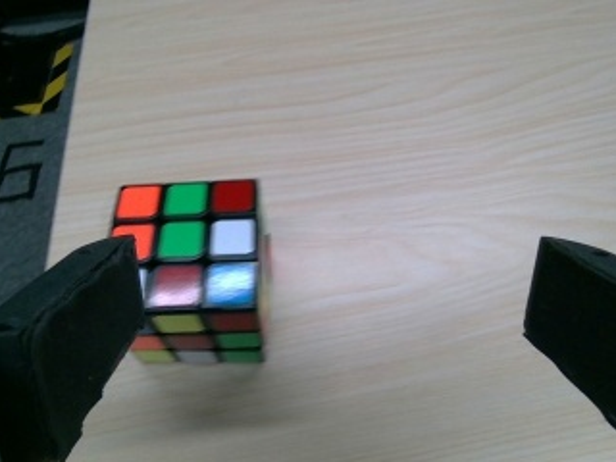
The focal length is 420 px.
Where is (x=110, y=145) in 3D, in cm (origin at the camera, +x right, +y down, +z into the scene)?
(-12.3, -5.4, 25.7)

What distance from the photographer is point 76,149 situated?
25.5cm

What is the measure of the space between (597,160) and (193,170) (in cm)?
23.8

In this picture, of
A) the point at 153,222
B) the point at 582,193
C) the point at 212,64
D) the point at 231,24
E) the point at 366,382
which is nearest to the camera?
the point at 153,222

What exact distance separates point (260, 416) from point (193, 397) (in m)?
0.030

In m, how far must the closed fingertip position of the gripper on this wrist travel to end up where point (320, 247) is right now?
0.102

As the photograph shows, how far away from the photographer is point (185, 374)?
0.181m

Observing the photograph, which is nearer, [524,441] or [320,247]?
[524,441]

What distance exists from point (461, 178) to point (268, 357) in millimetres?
147

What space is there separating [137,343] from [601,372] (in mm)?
145

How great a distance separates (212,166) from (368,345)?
13.6 cm

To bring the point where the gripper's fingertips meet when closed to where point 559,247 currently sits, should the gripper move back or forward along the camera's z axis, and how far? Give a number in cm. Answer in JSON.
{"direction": "back", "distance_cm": 2.7}

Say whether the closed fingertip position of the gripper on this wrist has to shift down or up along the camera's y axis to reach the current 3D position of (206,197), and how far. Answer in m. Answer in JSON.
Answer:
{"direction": "up", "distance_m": 0.021}

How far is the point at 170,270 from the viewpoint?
0.144 metres

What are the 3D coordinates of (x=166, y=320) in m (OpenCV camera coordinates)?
(-0.048, 0.031, 0.141)

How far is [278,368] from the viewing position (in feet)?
0.598

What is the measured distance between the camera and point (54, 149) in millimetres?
1130

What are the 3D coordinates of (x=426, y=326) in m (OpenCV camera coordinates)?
(0.054, 0.044, 0.193)

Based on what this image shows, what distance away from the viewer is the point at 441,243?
21.7 cm

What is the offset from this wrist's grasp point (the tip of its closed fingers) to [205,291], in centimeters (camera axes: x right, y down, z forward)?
(-4.1, 1.3, 2.6)

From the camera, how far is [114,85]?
0.948 ft

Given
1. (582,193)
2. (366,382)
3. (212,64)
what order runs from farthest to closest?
(212,64) > (582,193) > (366,382)

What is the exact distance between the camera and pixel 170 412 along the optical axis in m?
0.172

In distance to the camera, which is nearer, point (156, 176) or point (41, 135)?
point (156, 176)

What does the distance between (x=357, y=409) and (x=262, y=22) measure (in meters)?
0.292

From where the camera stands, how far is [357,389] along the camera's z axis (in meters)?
0.178

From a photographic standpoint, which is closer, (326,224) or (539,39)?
(326,224)
